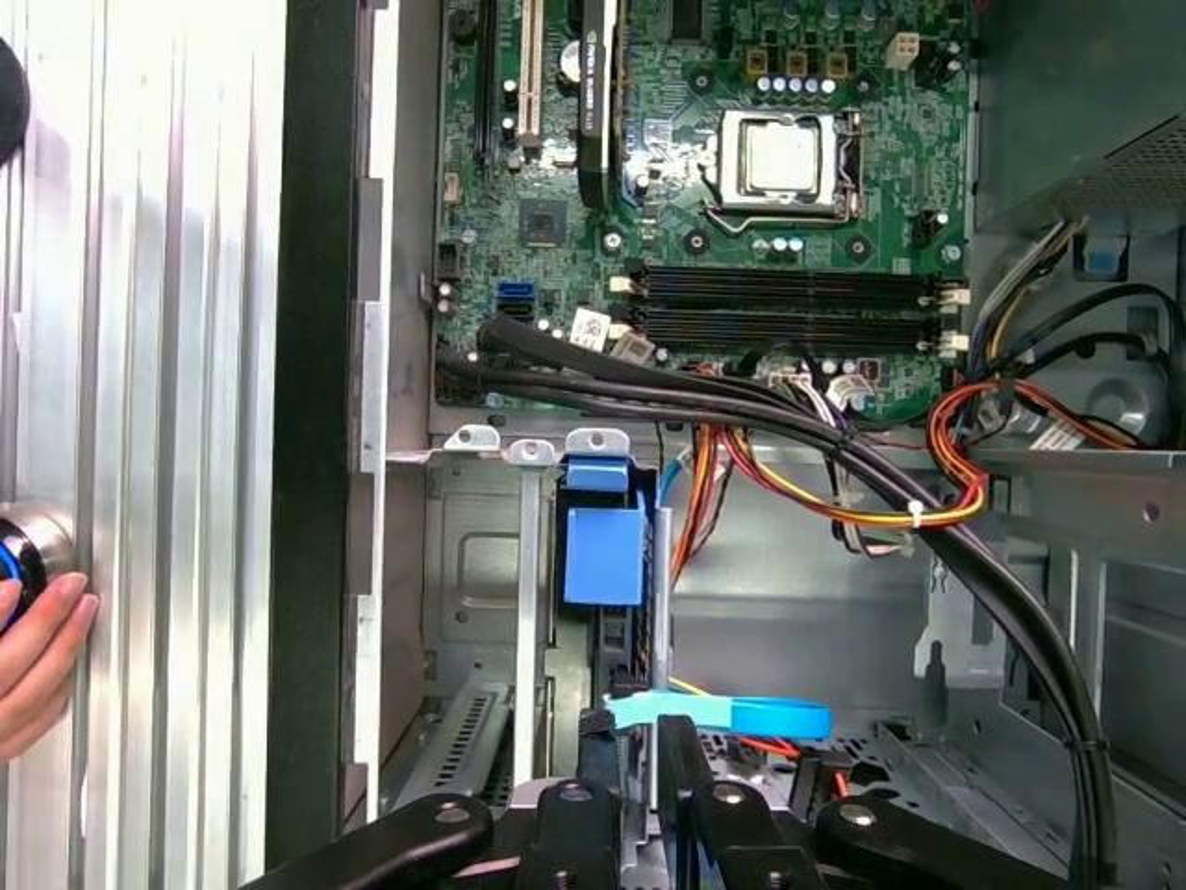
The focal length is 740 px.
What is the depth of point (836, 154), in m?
0.34
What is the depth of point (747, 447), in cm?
28.0
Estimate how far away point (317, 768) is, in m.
0.18
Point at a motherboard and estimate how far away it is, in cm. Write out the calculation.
Pixel: (690, 184)
Edges: (441, 201), (964, 211)
Apparent span = √((964 − 441)² + (211 − 201)²) = 523 px
Actual span ≈ 24.3 cm
Distance = focal length × actual span ÷ apparent span = 740 × 24.3 ÷ 523 = 34.4 cm
